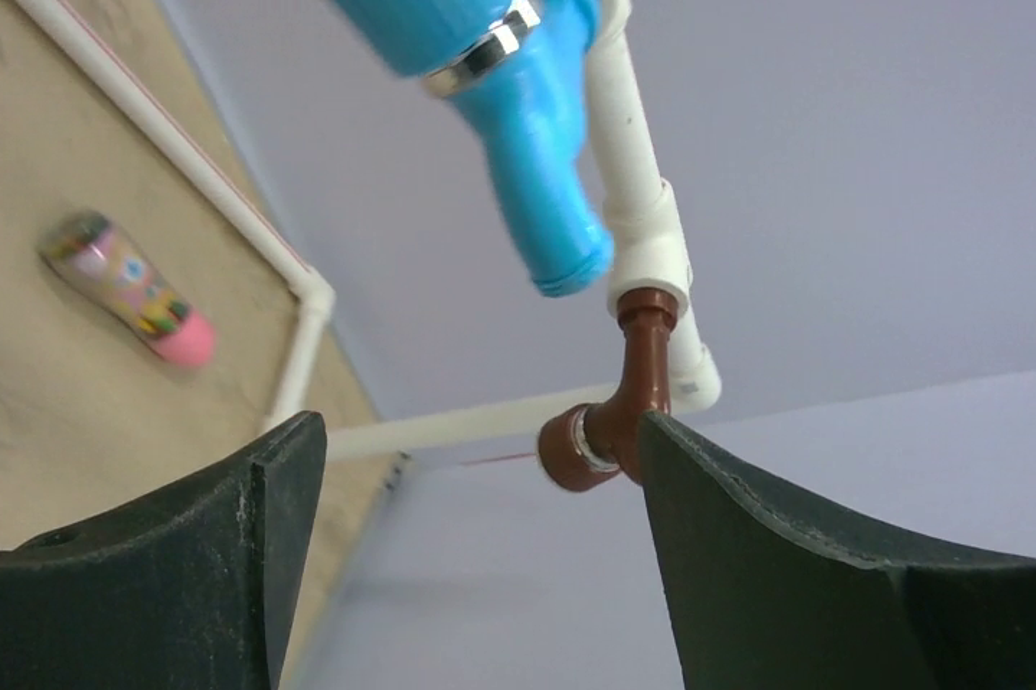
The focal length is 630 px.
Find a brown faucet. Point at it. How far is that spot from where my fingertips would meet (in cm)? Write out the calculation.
Where the fingertips would meet: pixel (480, 420), depth ≈ 15.0 cm
Brown faucet: pixel (614, 424), depth ≈ 26.4 cm
Forward = object depth - fingertip depth = 26.4 - 15.0 = 11.4 cm
Right of the fingertips ≈ 5.5 cm
Down from the fingertips ≈ 1.3 cm
Straight-line distance = √(forward² + right² + down²) = √(11.4² + 5.5² + 1.3²) = 12.7 cm
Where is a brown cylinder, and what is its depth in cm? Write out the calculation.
Position in the image: (644, 360)
Opposite edges: (576, 490), (657, 288)
Span in the image = √((657 - 576)² + (490 - 288)²) = 218 px
Real span ≈ 9.9 cm
Depth = focal length × real span / span in the image = 630 × 9.9 / 218 = 28.6 cm
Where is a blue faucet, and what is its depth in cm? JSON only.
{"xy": [528, 130], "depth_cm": 13.3}
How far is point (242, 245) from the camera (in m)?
0.592
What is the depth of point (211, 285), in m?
0.545
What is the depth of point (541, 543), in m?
0.659
